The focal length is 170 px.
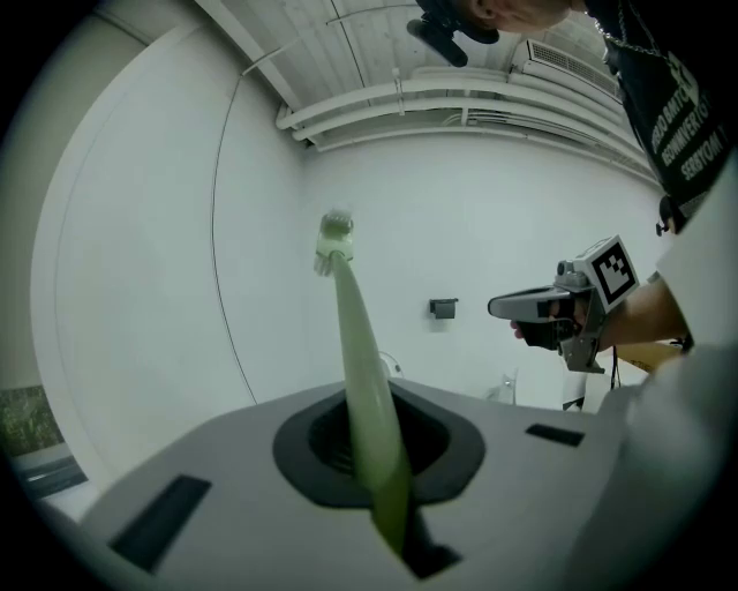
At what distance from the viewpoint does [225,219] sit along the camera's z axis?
0.707m

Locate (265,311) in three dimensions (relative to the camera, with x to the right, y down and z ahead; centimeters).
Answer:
(-65.6, 10.2, 99.6)

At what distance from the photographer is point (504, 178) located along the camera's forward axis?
1052 mm

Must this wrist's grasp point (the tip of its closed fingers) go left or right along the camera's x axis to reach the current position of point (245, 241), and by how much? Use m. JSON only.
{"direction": "left", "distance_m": 0.723}

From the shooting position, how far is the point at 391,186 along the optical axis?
1.254m

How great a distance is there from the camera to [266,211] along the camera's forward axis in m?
1.007

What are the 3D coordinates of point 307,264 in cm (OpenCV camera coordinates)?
(-52.6, -25.1, 139.6)

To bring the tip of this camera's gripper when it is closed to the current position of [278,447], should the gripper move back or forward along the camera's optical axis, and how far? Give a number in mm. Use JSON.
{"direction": "back", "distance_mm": 65}

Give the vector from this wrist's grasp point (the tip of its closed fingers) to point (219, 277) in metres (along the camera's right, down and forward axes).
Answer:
(-0.742, -0.137, 0.581)

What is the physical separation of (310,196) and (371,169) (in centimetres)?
58.8

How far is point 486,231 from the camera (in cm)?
111.1

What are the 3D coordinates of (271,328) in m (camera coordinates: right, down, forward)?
(-0.640, 0.219, 1.032)

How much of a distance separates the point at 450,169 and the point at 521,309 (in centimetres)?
149.0

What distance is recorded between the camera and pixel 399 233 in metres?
1.247

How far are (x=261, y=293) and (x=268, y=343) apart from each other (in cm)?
31.5

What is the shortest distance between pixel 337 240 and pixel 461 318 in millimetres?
1213

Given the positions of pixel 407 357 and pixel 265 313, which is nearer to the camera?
pixel 265 313

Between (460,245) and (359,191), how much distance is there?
35.85 inches

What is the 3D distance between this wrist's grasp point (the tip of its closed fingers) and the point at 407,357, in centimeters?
124.2

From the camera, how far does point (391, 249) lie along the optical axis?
1.262 metres

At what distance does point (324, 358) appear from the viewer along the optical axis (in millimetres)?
1375

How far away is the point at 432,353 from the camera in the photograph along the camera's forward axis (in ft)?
3.965

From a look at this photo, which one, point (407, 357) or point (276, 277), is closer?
point (276, 277)

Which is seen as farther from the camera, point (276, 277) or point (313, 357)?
point (313, 357)

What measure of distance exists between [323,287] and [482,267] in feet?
4.016
